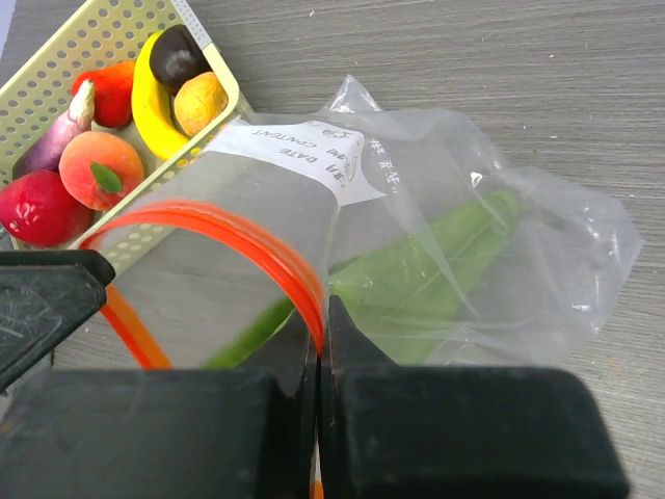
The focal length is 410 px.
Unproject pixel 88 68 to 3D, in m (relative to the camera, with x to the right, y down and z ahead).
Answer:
(-0.248, -0.194, 0.421)

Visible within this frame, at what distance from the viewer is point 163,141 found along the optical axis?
14.93 inches

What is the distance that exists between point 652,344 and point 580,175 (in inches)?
4.68

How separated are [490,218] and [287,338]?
0.777 feet

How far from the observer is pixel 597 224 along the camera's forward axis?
0.273 m

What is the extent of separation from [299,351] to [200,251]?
1.040ft

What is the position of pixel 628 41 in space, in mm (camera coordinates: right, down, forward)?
(212, -150, 285)

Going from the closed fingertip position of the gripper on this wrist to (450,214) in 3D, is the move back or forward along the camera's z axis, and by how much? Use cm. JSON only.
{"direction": "forward", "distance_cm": 15.4}

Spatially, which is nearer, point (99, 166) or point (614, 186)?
point (614, 186)

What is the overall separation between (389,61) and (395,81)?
0.066ft

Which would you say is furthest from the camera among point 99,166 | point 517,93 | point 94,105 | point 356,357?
point 94,105

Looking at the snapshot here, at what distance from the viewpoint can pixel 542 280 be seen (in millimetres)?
279

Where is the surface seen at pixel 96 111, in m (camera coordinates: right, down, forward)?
(-0.232, -0.143, 0.407)

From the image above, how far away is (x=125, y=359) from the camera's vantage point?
1.305 ft

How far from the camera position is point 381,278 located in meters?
0.302

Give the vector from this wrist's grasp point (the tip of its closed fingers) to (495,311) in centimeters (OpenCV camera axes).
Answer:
(12.0, 2.2, 13.6)

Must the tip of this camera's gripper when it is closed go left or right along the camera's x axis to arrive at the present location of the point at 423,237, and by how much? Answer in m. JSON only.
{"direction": "right", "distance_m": 0.074}

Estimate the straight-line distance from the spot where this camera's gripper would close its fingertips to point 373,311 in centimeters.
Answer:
15.8

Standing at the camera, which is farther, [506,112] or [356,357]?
[506,112]

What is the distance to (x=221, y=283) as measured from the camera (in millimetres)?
372

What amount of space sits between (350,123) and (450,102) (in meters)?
0.081

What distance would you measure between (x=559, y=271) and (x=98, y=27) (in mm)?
462

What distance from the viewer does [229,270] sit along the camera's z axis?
37.2cm

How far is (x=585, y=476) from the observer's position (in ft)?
0.096

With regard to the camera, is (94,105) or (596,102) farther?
(94,105)

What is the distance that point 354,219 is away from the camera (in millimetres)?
313

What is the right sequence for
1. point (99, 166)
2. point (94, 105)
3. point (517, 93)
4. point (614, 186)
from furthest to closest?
1. point (94, 105)
2. point (99, 166)
3. point (517, 93)
4. point (614, 186)
